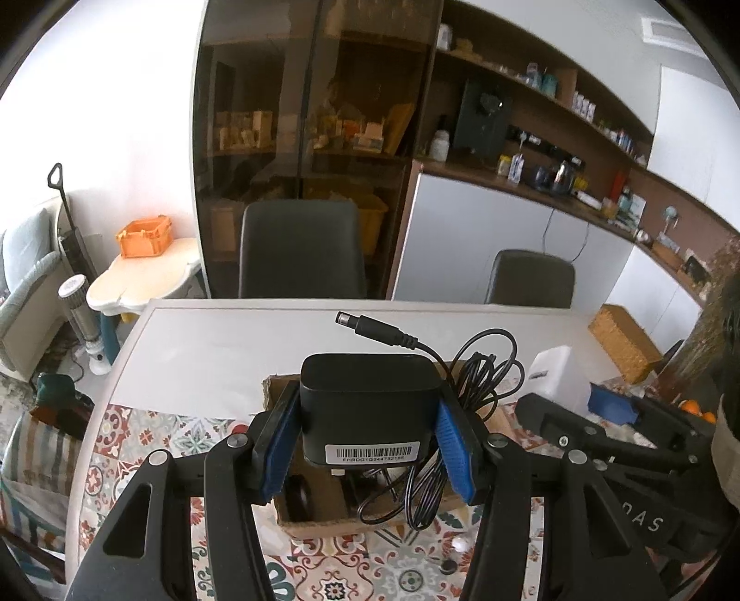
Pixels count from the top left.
- closest between the barrel plug located at 366,326 and the open cardboard box located at 324,525: The barrel plug
- the white table located at 222,352 observed depth: 46.3 centimeters
- camera depth of the black power adapter located at 368,409: 9.7 centimeters
